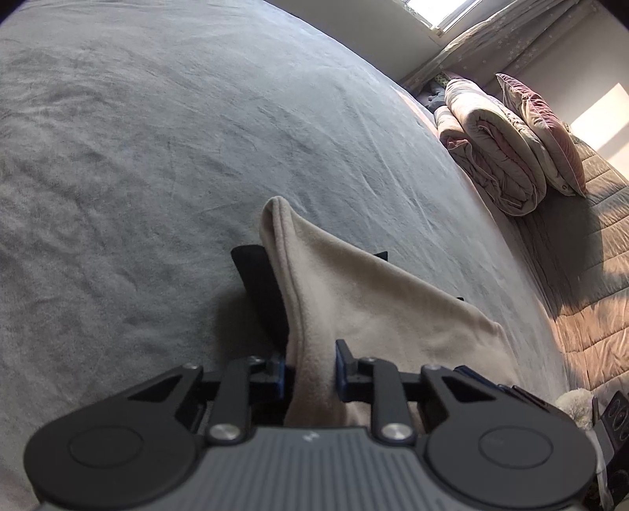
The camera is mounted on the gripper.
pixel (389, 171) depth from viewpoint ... 45.4 centimetres
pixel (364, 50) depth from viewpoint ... 183.2 centimetres
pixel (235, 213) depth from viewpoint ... 22.4 centimetres
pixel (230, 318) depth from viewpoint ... 17.9 centimetres
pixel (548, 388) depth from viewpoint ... 49.6 centimetres
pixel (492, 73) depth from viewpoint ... 164.7 centimetres
